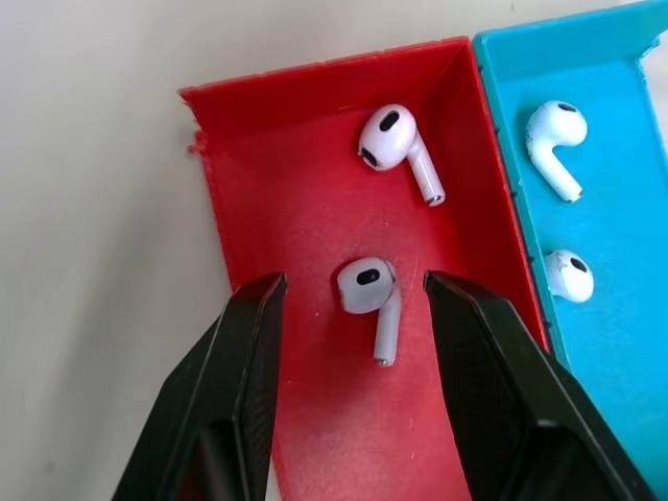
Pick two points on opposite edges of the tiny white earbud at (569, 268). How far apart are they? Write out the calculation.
Physical span ≈ 1.8 cm
Endpoints: (569, 251), (569, 300)
Span in pixels = 300 - 251 = 49 px
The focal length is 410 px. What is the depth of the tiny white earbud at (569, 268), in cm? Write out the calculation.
Depth = focal length × physical span / span in pixels = 410 × 1.8 / 49 = 15.1 cm
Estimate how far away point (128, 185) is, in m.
0.14
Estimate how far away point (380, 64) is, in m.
0.12
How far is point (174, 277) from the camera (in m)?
0.14
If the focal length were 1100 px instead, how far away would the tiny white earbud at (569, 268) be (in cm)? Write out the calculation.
Depth = focal length × physical span / span in pixels = 1100 × 1.8 / 49 = 40.4 cm
